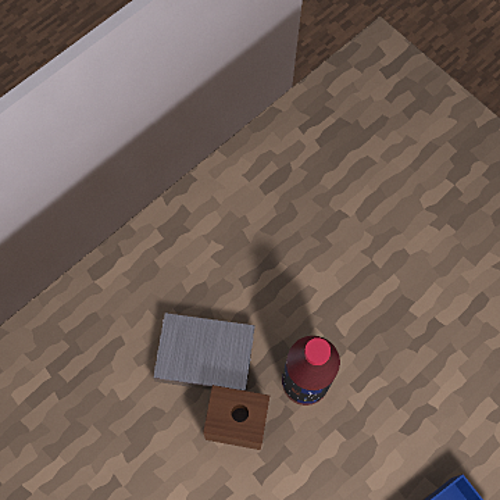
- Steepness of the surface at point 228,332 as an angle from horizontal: 0°
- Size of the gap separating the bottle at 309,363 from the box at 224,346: 4.7 centimeters
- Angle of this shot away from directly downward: 20°
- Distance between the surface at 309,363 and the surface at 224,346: 18.2 centimeters
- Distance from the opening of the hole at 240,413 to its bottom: 2.9 centimeters
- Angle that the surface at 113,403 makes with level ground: 0°
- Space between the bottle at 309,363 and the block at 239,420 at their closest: 2.8 centimeters
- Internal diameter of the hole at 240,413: 2.3 centimeters
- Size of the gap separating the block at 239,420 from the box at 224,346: 0.6 centimeters
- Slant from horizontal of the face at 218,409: 0°
